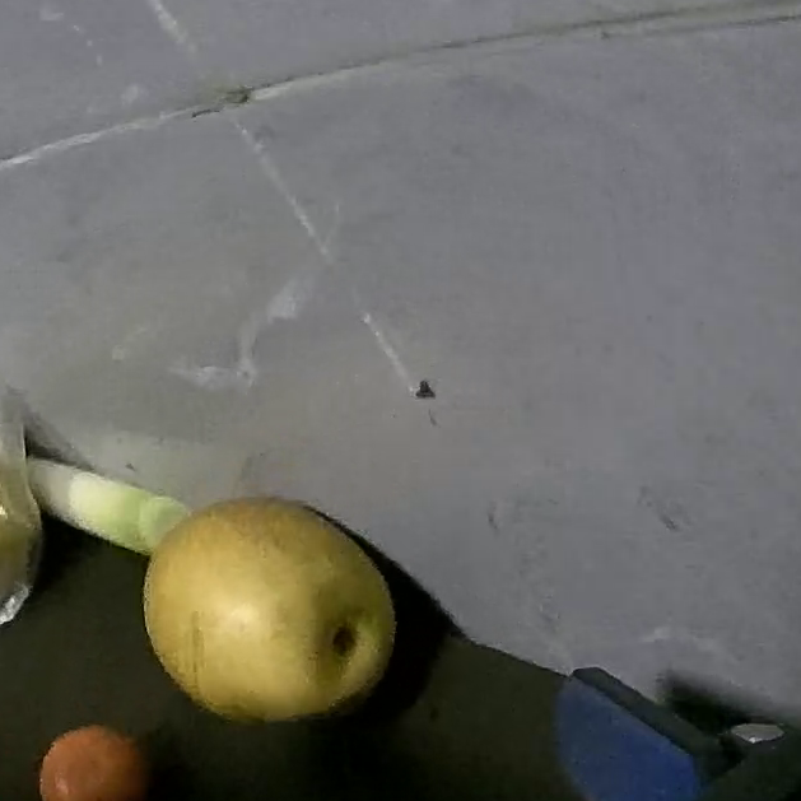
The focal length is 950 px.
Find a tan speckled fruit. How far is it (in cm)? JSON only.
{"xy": [271, 615], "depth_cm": 19.4}
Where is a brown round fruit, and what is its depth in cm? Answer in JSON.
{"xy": [94, 771], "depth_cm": 22.4}
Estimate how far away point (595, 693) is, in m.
0.120
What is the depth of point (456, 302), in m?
0.125
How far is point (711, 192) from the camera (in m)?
0.082
